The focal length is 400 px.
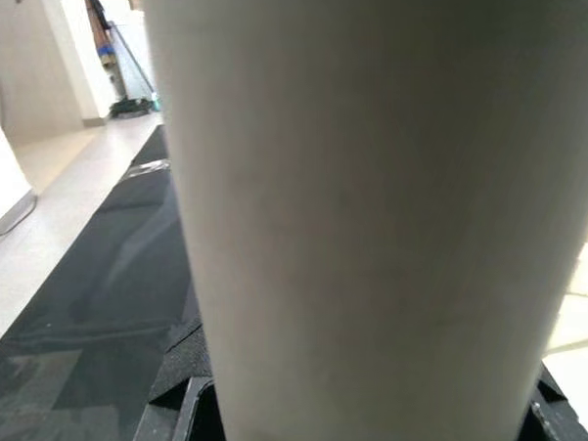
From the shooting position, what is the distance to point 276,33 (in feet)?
0.122

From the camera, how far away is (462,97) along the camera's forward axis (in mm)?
37

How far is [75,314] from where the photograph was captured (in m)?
0.333

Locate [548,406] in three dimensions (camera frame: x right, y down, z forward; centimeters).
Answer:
(4.0, 2.9, 6.2)

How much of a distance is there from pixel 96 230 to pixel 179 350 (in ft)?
1.392

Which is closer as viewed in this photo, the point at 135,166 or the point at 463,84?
the point at 463,84

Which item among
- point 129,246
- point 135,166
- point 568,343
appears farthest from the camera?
point 135,166

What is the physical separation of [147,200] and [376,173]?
498 millimetres

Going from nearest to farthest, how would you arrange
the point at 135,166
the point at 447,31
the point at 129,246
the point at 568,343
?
the point at 447,31 < the point at 568,343 < the point at 129,246 < the point at 135,166

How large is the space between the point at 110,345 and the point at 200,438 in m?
0.274

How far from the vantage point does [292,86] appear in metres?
0.039

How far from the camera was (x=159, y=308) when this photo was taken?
33.3 centimetres

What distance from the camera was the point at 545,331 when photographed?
0.056 meters

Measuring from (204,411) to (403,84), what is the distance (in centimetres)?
5.9

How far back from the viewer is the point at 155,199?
501 millimetres

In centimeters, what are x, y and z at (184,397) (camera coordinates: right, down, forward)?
(-1.8, 2.9, 6.6)

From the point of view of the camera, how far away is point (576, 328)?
0.869 ft

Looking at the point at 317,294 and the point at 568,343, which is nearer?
the point at 317,294

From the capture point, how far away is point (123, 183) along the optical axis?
21.68 inches

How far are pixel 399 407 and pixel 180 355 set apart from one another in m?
0.040

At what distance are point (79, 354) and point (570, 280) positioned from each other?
324 mm

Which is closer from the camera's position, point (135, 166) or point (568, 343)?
point (568, 343)

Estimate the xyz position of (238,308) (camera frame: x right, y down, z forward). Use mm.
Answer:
(-8, 12, 54)
